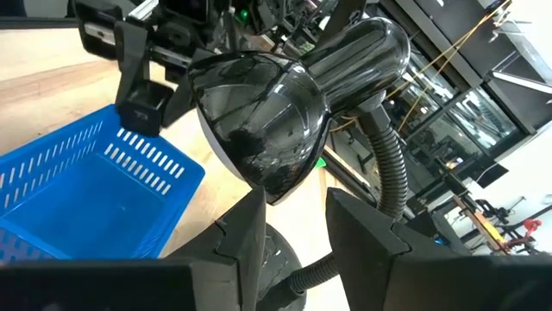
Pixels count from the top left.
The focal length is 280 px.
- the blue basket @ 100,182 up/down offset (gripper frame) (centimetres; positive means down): 6.5
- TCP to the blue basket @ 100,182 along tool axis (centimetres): 14.5
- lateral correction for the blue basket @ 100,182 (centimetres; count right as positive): -17.9
